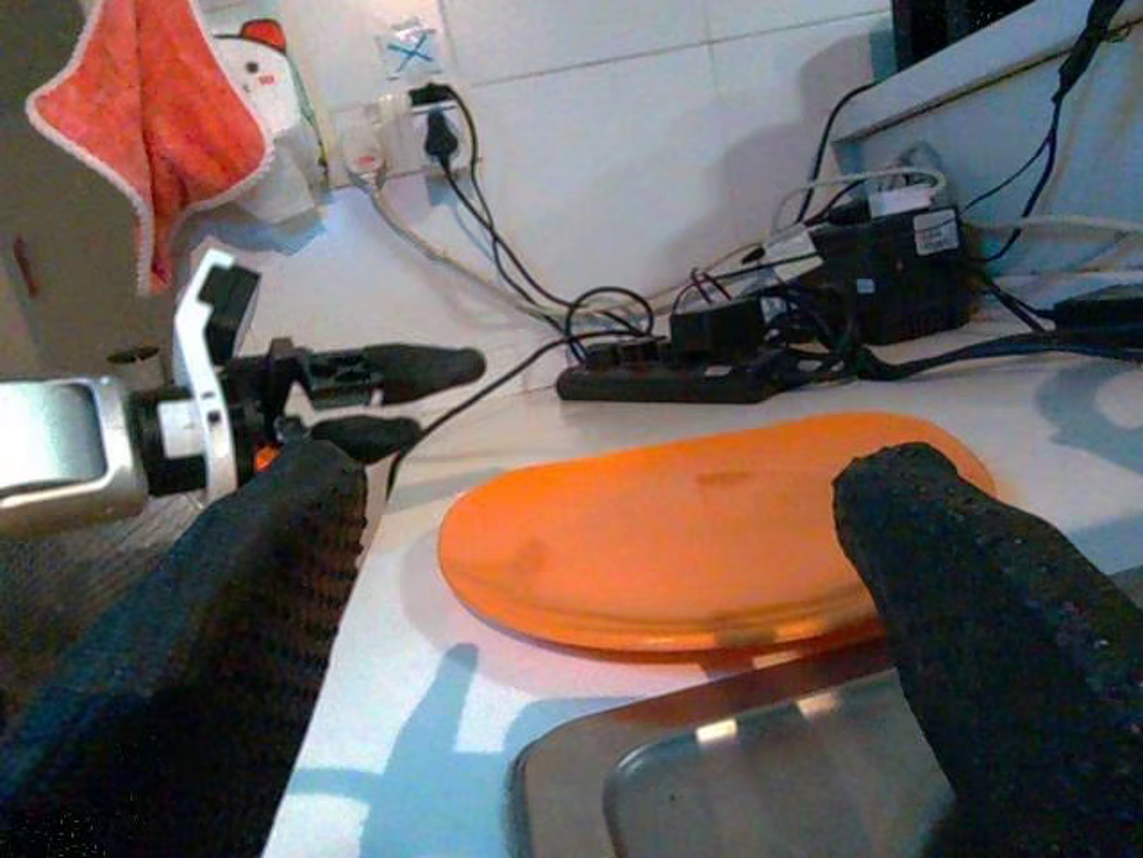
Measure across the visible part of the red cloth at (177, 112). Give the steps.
Real span ≈ 14.0 cm
Endpoints: (93, 169), (230, 77)
Apparent span = √((230 − 93)² + (169 − 77)²) = 165 px
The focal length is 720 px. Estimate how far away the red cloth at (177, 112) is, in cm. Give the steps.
Depth = focal length × real span / apparent span = 720 × 14.0 / 165 = 61.1 cm
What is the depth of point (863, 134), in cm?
77.0
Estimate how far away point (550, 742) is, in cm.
18.4
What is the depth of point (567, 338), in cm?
78.1
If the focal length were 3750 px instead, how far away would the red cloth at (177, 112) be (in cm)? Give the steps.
Depth = focal length × real span / apparent span = 3750 × 14.0 / 165 = 318.2 cm
